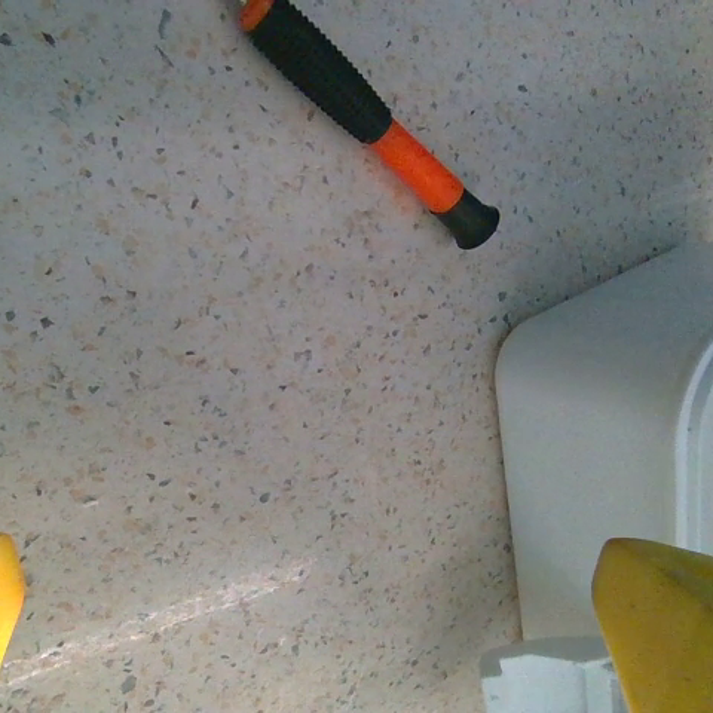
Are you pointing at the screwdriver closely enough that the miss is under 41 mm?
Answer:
No
